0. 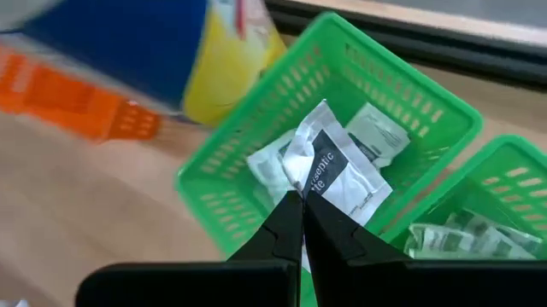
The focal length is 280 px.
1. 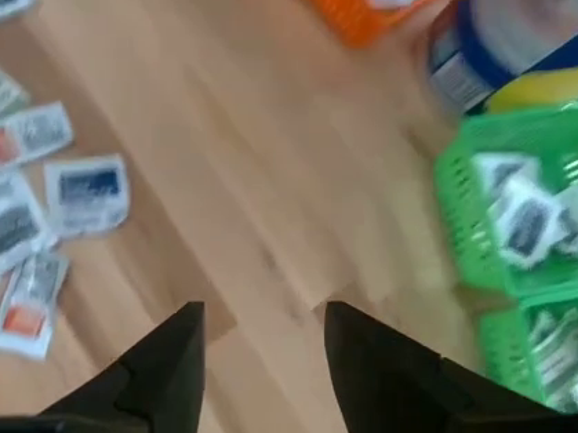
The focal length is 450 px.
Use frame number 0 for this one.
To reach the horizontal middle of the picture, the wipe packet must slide left.
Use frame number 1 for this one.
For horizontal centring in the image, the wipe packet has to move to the right.
